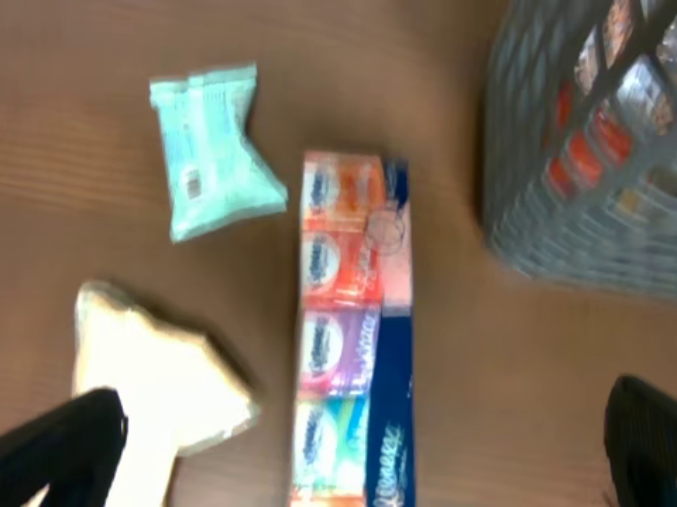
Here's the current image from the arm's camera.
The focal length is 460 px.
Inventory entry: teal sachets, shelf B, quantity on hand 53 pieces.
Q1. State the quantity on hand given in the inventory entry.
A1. The quantity on hand is 53 pieces.

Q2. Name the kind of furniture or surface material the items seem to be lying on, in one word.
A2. Wood

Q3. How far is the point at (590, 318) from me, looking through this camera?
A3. 0.359 m

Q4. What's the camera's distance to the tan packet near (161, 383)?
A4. 0.284 m

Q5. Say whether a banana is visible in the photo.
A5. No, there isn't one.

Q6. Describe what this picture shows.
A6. A blurry view of a brown surface holding a strip of colorful wrapped pieces, a light teal packet, a pale cream item and a gray mesh basket with things inside, with dark gripper tips at the lower edges.

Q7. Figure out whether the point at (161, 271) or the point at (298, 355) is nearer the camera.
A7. The point at (298, 355)

